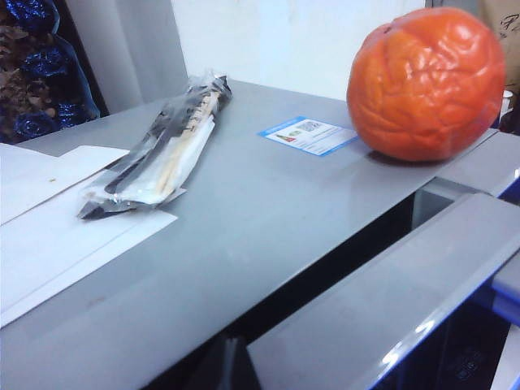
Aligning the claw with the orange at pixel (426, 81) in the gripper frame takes 7.8 cm to the right and 4.5 cm up.
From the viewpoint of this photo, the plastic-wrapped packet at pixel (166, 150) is 23.3 cm away.
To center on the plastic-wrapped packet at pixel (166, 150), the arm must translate left.
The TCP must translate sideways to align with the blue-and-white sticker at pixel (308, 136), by 3.6 cm to the right.
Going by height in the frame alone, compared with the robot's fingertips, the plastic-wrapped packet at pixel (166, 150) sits higher.
